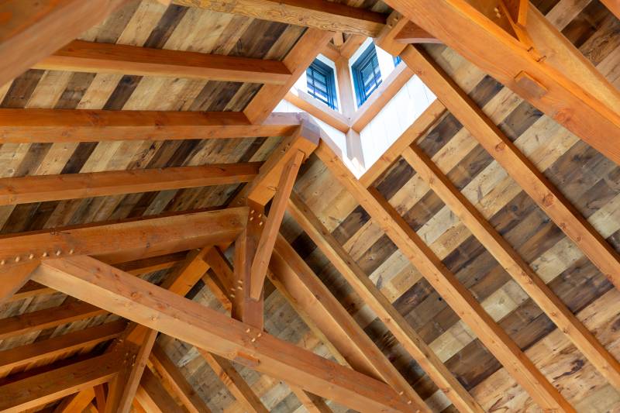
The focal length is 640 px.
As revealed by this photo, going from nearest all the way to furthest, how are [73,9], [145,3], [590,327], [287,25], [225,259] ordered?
[73,9], [145,3], [287,25], [590,327], [225,259]

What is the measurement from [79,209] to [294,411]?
261 centimetres

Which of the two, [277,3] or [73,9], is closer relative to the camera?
[73,9]

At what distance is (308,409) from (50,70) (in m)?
3.35

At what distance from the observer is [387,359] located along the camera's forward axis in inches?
186

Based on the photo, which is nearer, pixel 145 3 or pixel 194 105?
pixel 145 3

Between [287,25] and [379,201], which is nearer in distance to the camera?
[287,25]

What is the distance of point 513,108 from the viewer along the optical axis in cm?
369

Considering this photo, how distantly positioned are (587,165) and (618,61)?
63 centimetres

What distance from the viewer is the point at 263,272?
4148 millimetres

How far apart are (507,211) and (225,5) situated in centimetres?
224

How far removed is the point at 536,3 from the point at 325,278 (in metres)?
2.47

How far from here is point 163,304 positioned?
3557mm

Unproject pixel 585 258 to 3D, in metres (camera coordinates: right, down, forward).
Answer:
(1.69, 0.32, 3.90)

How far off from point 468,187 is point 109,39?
235 centimetres

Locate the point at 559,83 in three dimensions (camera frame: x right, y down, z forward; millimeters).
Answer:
(919, -455, 2348)

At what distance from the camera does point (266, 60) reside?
356 cm

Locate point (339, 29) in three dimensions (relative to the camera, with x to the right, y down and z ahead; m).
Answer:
(0.15, -0.92, 3.31)

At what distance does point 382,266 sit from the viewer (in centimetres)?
457

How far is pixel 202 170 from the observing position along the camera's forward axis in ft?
13.3

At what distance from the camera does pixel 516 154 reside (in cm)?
370

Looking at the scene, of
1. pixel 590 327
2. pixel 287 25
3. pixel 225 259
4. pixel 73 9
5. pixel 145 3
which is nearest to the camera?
pixel 73 9

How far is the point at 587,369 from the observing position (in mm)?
4168
